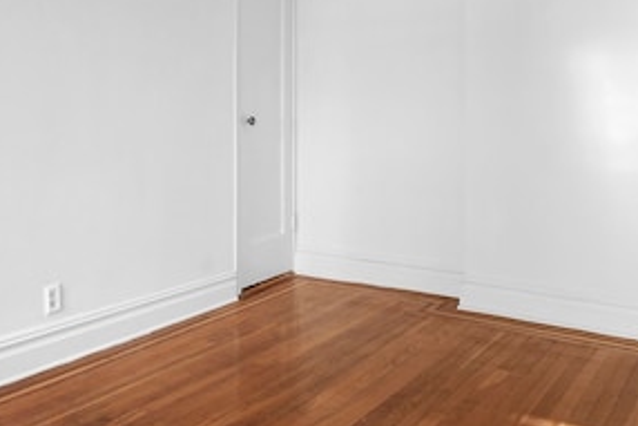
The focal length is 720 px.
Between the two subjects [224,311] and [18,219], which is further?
[224,311]

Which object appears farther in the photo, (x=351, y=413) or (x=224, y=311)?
(x=224, y=311)

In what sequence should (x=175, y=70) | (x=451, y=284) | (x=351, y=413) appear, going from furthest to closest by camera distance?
(x=451, y=284)
(x=175, y=70)
(x=351, y=413)

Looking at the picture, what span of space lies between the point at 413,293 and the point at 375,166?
79 cm

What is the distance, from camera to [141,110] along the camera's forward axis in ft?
11.1

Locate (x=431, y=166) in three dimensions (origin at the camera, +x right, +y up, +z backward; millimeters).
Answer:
(647, 290, -4296)

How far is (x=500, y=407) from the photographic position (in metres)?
2.83

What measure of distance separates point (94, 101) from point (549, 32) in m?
2.30

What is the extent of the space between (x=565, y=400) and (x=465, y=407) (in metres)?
0.40

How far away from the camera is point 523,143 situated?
385cm

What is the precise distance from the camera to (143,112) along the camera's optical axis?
3413mm

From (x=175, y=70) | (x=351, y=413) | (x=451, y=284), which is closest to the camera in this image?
(x=351, y=413)

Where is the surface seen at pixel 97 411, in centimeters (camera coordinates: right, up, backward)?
(-82, -72, -266)

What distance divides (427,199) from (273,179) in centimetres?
96

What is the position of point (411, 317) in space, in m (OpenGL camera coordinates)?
(0.47, -0.53, -3.92)

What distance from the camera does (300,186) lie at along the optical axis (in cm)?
477

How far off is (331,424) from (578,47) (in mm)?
2246

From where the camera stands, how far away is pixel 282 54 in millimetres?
4504

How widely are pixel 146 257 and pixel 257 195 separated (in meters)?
1.06

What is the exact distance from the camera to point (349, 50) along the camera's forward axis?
4.47 meters

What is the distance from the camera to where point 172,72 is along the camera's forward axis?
141 inches

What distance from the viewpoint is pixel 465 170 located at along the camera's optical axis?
4080 mm
